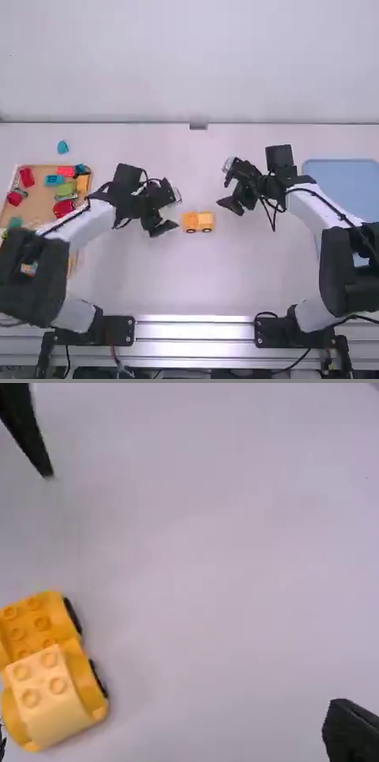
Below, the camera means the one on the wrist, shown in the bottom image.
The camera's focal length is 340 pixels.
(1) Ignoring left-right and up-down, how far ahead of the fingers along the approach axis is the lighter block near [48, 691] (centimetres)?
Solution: I'd say 7.5 cm.
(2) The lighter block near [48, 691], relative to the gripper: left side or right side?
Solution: Left, no doubt.
